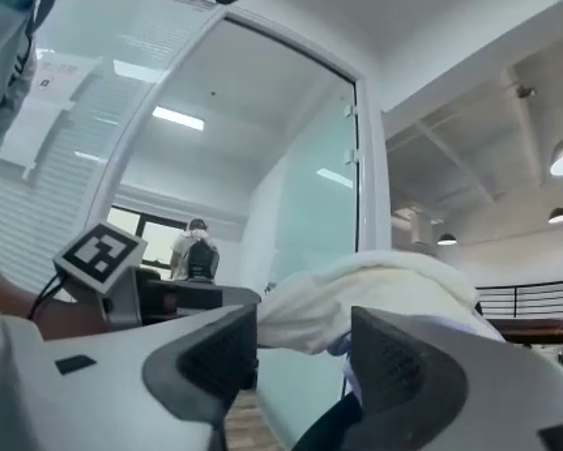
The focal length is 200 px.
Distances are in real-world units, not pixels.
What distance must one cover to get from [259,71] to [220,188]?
6.546 ft

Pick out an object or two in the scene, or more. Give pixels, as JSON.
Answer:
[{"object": "clothing", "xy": [362, 293]}]

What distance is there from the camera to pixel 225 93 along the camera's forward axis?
2.429m

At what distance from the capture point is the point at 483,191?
302.3cm

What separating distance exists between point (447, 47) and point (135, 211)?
439.5cm

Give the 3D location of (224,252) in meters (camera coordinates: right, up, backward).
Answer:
(-1.012, -0.486, -3.454)

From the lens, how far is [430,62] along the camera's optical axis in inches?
26.90

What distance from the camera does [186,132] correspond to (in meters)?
3.126

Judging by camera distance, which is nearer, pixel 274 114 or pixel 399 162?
pixel 274 114

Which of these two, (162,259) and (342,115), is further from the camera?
(162,259)

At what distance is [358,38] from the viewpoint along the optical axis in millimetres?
1099

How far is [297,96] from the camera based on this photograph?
7.599 ft

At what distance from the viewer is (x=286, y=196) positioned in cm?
158.5

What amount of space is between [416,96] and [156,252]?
3.984 metres

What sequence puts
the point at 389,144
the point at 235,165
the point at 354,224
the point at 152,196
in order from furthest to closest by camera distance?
the point at 235,165 → the point at 152,196 → the point at 389,144 → the point at 354,224

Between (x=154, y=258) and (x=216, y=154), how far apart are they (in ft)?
6.953

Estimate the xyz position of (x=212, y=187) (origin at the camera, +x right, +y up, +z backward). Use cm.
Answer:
(-121.2, 64.3, -334.2)

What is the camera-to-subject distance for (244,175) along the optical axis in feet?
11.789
